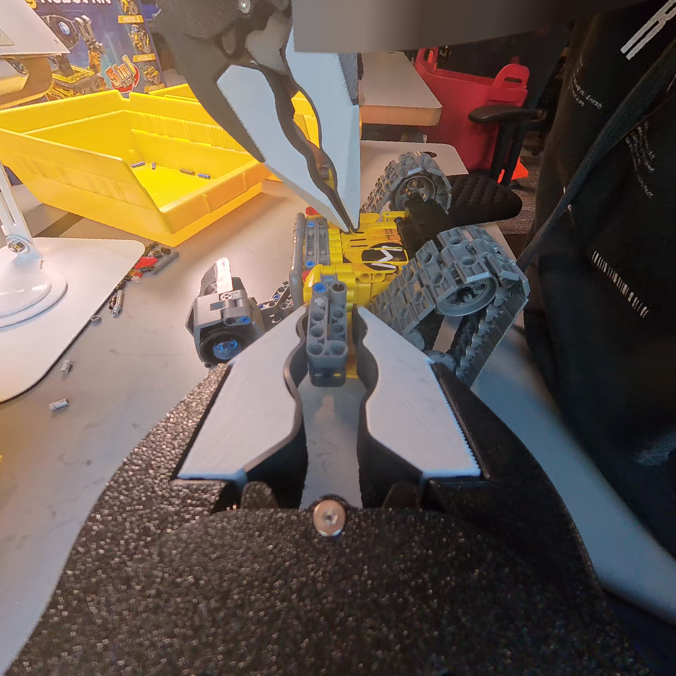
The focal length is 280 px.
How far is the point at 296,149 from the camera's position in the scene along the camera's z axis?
16.0cm

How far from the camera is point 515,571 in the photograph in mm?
46

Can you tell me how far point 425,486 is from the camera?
0.06 meters

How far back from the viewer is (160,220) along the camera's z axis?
1.022 ft

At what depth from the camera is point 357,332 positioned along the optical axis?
12.8 centimetres

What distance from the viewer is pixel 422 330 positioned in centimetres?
15.6

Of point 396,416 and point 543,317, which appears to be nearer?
point 396,416

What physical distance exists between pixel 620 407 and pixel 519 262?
4.64 inches

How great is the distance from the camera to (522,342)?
0.26 metres

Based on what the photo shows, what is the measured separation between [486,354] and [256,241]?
0.31 meters

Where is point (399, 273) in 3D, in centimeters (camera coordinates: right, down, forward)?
(3.6, -3.7, 16.6)

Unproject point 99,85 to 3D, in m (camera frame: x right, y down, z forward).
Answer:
(-0.409, -0.433, 0.486)

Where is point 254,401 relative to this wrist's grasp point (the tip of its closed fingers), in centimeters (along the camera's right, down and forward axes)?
(-2.4, 3.3, -7.1)

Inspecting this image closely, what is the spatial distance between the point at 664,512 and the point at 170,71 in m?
1.27

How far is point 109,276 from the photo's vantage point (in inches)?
12.20

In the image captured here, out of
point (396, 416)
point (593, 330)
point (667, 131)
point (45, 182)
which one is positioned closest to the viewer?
point (396, 416)

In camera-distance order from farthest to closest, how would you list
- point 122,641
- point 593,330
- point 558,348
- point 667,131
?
point 558,348
point 593,330
point 667,131
point 122,641

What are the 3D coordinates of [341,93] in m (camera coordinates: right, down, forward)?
(0.002, -0.123, 0.142)

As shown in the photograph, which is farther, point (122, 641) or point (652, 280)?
point (652, 280)

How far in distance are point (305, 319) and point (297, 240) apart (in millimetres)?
84

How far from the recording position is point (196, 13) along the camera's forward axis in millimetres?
130

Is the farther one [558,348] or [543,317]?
[543,317]

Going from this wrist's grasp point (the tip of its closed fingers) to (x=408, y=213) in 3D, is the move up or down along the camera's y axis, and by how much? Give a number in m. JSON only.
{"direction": "up", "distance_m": 0.070}

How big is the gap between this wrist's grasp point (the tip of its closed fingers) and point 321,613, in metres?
0.12

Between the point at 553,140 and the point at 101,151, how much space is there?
622 millimetres

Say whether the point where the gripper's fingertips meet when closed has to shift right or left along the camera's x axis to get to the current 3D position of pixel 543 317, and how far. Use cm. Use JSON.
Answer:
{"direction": "right", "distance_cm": 17.2}

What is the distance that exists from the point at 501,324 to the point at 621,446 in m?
0.12
